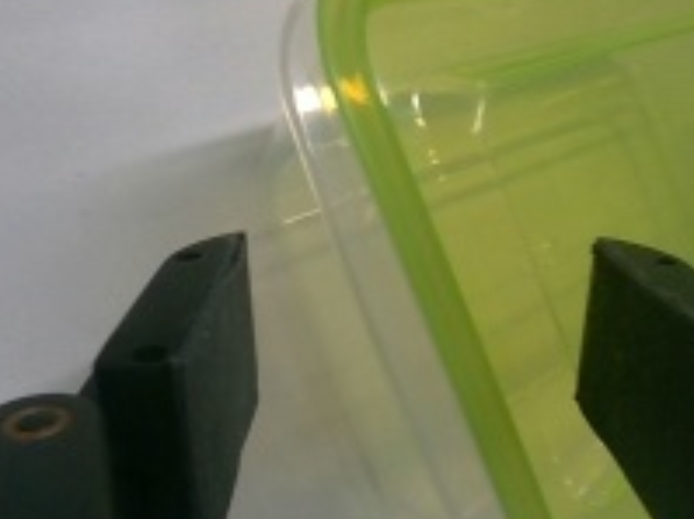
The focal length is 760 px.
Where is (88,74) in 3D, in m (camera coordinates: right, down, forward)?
(-0.043, -0.030, 0.129)

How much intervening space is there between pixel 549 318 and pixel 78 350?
94 mm

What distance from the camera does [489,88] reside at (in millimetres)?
158

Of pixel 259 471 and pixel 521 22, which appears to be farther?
pixel 521 22

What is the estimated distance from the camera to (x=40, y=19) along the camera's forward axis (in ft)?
0.42

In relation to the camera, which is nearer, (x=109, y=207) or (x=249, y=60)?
(x=109, y=207)

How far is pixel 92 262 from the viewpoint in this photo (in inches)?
4.79

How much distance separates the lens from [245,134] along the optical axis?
14.3cm

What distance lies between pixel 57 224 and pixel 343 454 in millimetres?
63

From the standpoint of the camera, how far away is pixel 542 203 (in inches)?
6.34

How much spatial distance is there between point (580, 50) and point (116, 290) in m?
0.11

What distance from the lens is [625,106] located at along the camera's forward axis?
0.546ft

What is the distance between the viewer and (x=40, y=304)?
0.380 feet

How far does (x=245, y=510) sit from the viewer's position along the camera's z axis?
0.409ft

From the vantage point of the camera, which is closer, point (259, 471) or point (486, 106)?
point (259, 471)

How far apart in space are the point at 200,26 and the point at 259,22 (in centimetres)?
1.3

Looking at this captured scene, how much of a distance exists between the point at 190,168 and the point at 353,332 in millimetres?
42

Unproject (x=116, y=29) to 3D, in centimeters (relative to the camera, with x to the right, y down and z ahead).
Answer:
(-3.9, -3.9, 13.4)

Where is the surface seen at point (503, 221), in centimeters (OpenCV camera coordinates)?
(3.3, -0.8, 15.8)

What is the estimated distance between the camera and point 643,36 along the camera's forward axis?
16.6cm

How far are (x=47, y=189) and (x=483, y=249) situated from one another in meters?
0.08
